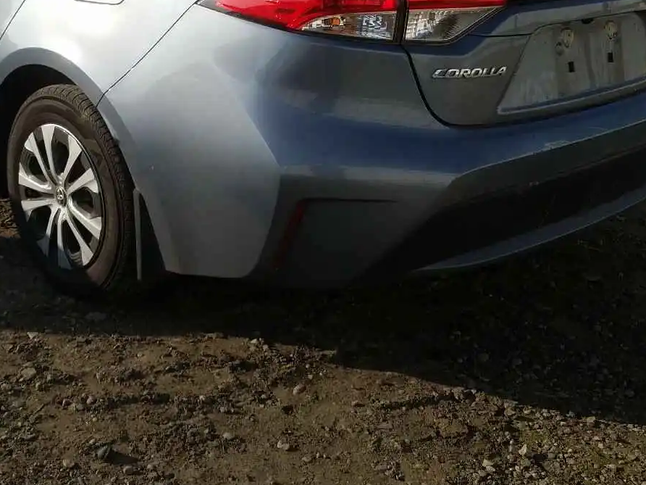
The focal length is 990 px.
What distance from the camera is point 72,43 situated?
272 centimetres

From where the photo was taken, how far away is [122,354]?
113 inches

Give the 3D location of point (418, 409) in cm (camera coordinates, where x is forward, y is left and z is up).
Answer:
(270, -25, -44)

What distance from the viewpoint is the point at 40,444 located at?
2.44 meters

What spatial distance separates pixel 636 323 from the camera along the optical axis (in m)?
3.24

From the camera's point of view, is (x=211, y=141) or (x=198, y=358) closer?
(x=211, y=141)

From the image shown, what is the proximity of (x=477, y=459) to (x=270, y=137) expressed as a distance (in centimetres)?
93

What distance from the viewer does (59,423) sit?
2527mm

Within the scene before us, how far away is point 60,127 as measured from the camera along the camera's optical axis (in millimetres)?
2887

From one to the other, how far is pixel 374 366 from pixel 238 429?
52 centimetres

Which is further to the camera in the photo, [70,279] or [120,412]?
[70,279]

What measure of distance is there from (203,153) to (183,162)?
0.26ft

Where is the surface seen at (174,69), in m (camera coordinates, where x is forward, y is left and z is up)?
(2.48, 0.38, 0.44)

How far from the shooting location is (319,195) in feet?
7.82

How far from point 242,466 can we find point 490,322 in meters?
1.10

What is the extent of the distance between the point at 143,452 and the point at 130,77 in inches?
37.8

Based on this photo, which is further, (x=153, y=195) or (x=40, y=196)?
(x=40, y=196)

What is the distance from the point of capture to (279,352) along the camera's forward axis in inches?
116

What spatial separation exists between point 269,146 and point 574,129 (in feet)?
2.78

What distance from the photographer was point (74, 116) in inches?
110

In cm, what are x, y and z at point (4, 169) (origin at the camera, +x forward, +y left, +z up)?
(325, 107, 24)
